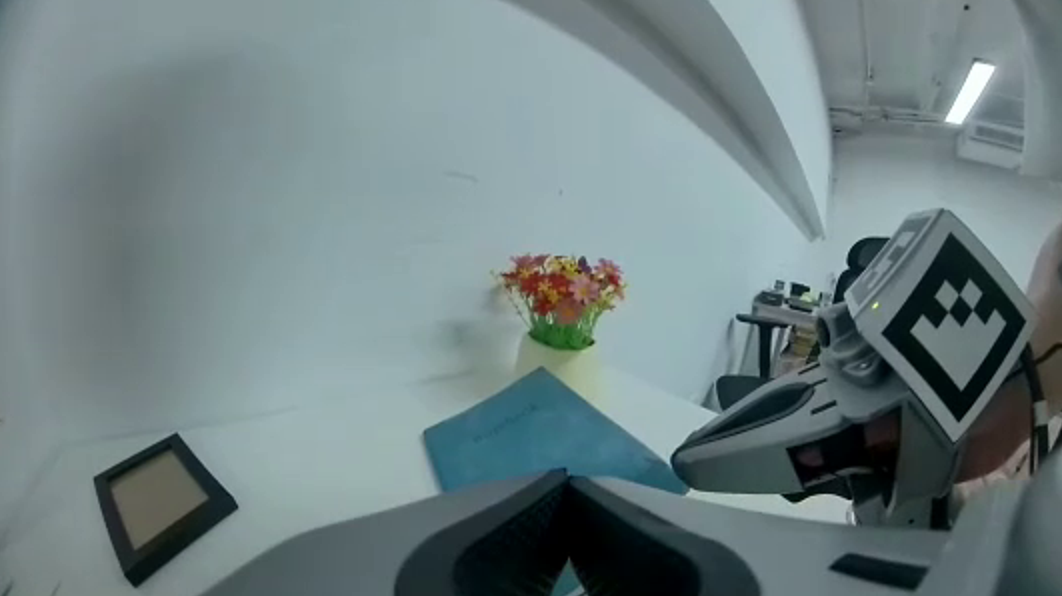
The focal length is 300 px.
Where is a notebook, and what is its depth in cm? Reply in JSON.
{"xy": [533, 429], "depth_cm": 26.0}
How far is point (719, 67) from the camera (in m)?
0.578
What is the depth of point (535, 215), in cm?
43.9
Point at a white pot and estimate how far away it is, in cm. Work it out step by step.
Location: (573, 369)
Edges: (516, 361), (599, 374)
Apparent size = √((599 - 516)² + (374 - 361)²) = 84 px
Physical size ≈ 10.7 cm
Depth = focal length × physical size / apparent size = 300 × 10.7 / 84 = 38.2 cm
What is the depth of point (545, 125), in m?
0.406
